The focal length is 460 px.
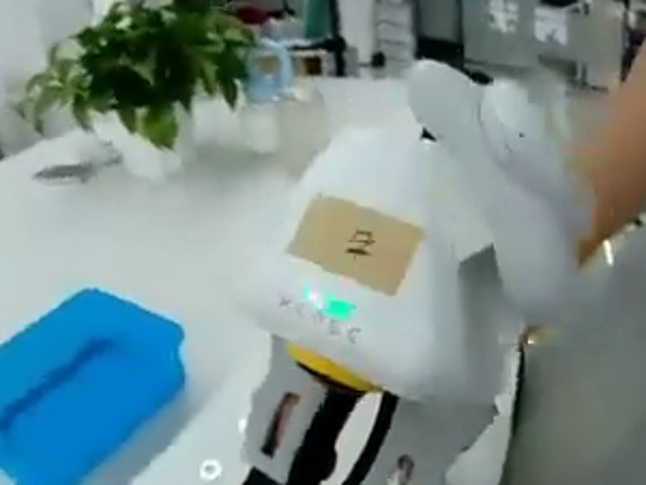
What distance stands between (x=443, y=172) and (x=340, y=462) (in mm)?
248

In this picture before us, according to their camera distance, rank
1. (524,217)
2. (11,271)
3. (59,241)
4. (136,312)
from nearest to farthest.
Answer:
1. (524,217)
2. (136,312)
3. (11,271)
4. (59,241)

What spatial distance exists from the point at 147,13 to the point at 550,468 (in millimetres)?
775

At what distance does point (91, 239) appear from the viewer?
54.2 centimetres

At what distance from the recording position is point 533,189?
0.253ft

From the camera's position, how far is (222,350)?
371 mm

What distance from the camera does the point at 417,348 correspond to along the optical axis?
0.081 metres

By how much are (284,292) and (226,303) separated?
353mm

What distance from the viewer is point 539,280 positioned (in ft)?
0.260

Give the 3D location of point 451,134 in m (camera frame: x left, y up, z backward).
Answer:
(-0.025, 0.021, -0.084)

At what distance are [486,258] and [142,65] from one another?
62.2cm

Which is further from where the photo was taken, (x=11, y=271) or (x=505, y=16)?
(x=505, y=16)

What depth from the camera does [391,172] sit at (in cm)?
9.4

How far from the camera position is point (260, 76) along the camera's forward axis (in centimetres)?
79.7

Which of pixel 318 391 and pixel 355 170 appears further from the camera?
pixel 318 391

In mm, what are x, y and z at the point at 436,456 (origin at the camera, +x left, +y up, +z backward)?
(-40, -68, -133)

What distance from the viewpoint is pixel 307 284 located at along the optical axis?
0.090m

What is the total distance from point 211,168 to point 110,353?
463 mm

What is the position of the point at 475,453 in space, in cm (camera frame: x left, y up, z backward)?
(-11.4, -14.5, -28.4)

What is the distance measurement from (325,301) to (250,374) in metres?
0.283

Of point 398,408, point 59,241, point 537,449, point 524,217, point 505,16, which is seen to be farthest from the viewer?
point 505,16

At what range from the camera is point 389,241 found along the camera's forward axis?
0.088 meters

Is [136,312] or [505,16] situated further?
[505,16]
